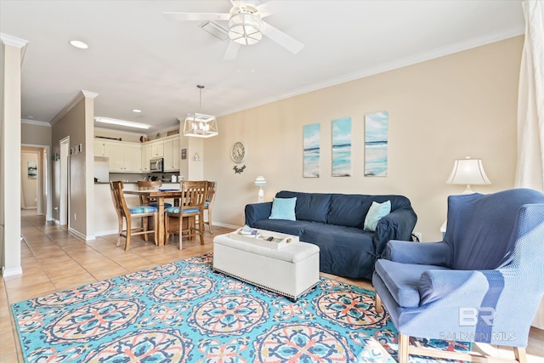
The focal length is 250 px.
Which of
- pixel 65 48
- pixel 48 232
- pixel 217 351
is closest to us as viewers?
pixel 217 351

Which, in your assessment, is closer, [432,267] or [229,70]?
[432,267]

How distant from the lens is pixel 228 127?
5699 millimetres

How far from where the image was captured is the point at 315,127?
415 centimetres

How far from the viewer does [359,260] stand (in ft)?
8.73

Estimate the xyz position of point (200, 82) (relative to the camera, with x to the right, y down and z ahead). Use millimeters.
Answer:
(-1132, -1567, 4000)

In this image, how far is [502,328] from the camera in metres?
1.33

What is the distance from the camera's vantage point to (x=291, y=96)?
14.8 feet

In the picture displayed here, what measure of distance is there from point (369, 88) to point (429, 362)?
3203mm

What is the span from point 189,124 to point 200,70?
1.00 m

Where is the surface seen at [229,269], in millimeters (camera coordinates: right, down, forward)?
(-450, 936, 2715)

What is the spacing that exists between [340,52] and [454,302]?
2.83 m

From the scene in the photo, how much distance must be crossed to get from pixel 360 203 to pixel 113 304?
2.92 m

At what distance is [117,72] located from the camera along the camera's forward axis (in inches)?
144

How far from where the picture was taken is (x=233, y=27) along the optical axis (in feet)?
6.70

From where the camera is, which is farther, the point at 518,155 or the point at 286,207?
the point at 286,207

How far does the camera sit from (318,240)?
299cm

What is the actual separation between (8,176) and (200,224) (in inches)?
93.1

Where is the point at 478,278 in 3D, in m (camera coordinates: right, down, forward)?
(1.07, 0.50, 1.32)

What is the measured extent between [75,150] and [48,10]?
11.2ft

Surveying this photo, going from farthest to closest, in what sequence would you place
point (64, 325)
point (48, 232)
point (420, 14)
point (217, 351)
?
point (48, 232)
point (420, 14)
point (64, 325)
point (217, 351)

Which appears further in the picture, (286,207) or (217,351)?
(286,207)

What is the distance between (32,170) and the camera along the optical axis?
1009 centimetres
